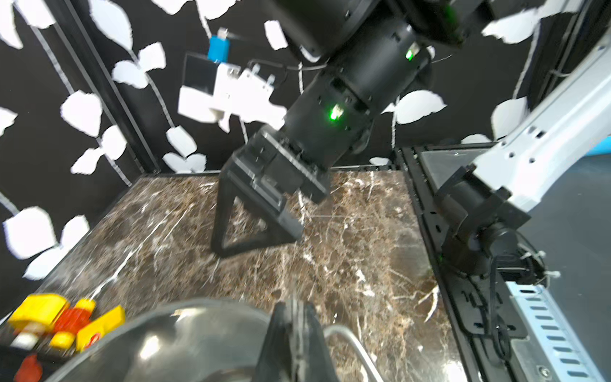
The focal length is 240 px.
A string stretched from pixel [403, 229] to pixel [116, 152] would measure 0.74 m.
Going straight from pixel [37, 155] to pixel [571, 255] covers 0.95 m.
In this photo, of pixel [362, 169] and pixel [103, 309], the one closer to the camera is pixel [103, 309].
Pixel [37, 155] appears at a camera distance of 0.46 m.
Seen from the camera, pixel [403, 229] lies at a depth of 0.45 m.
In the real scene, pixel [362, 169] and pixel [31, 126] are separated by 0.70 m, point to point.
